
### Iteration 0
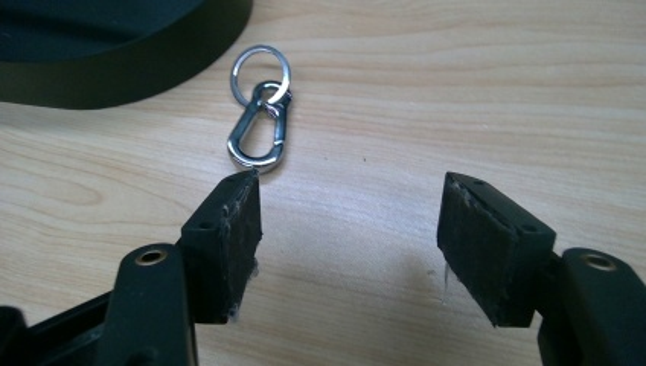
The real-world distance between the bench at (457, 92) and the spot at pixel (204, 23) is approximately 4.9 inches.

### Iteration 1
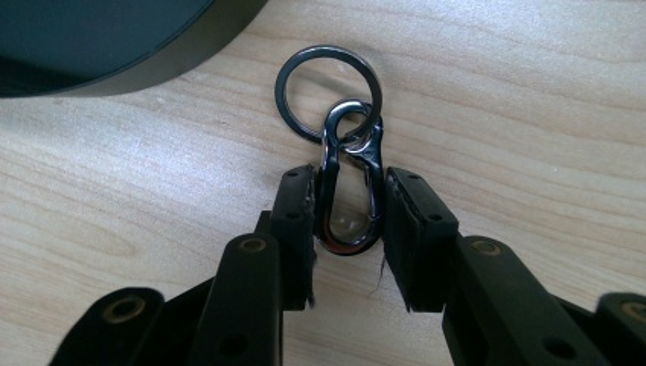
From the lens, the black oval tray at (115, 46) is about 3.7 inches away.

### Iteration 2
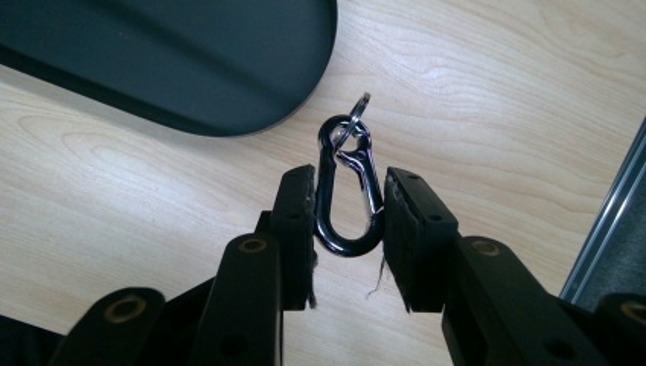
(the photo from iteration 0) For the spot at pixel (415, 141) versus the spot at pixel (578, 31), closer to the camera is the spot at pixel (415, 141).
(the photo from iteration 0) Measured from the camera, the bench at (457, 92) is 6.1 inches away.

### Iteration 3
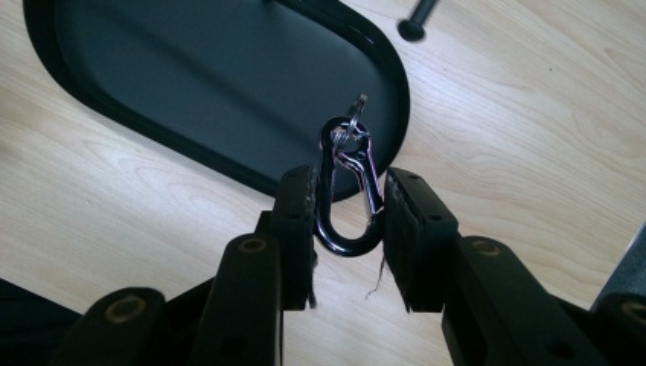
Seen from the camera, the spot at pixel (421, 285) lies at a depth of 3.1 inches.
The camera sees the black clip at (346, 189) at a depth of 11.3 inches.
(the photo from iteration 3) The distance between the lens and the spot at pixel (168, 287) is 11.4 inches.
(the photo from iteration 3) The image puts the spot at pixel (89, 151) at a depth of 10.8 inches.
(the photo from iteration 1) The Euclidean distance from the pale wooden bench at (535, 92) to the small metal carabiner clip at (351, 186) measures 2.5 inches.
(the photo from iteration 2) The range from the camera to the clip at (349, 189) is 9.9 inches.
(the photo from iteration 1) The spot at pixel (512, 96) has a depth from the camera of 3.9 inches.
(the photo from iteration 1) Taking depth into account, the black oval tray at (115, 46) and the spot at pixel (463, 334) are 4.6 inches apart.
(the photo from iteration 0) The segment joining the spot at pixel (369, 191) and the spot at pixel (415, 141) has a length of 1.3 inches.
